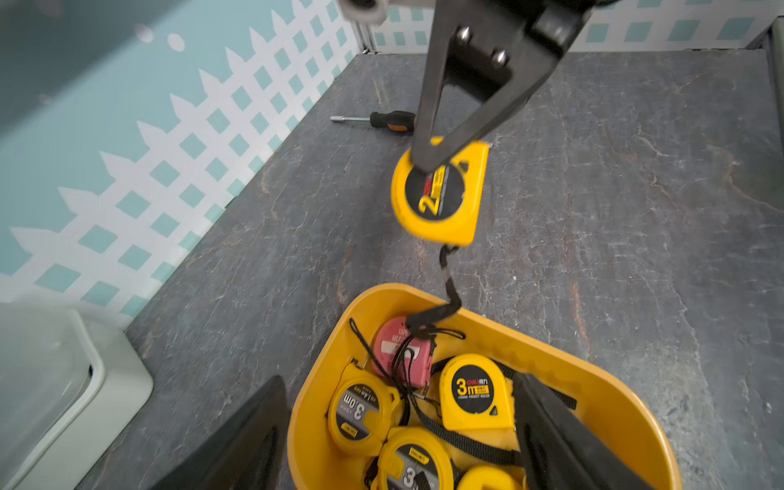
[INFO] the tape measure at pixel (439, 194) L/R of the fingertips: Right.
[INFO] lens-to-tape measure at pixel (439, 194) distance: 15.9 cm.
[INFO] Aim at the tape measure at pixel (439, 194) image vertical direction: Up.
